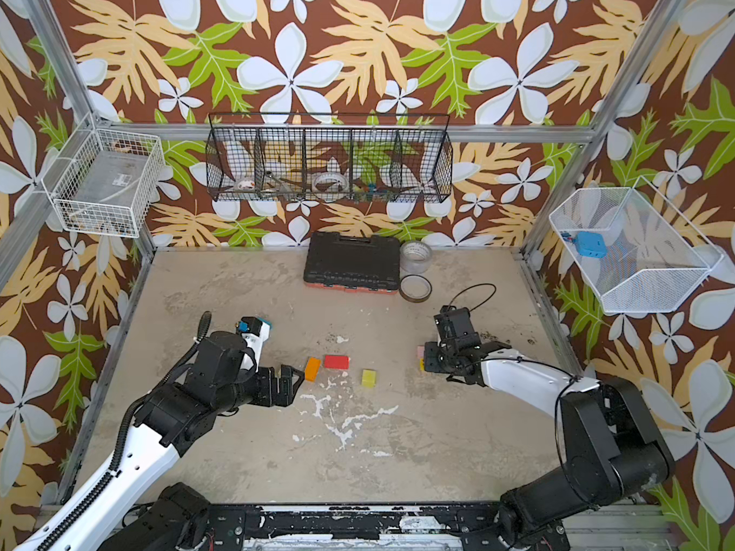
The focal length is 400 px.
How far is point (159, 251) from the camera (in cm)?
125.3
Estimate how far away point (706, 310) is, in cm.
68.8
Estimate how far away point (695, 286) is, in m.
0.694
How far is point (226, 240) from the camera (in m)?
1.249
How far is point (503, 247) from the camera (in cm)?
127.6
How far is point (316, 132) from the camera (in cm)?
92.9
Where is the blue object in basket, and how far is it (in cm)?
(590, 243), 87.3 cm
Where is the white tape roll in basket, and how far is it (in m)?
(324, 180), 0.998 m
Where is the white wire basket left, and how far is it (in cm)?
(104, 180), 87.7 cm
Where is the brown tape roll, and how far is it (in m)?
(413, 288), 1.120 m
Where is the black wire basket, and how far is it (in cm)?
(272, 156), 99.1 cm
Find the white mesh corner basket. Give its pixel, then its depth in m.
(637, 256), 0.831 m
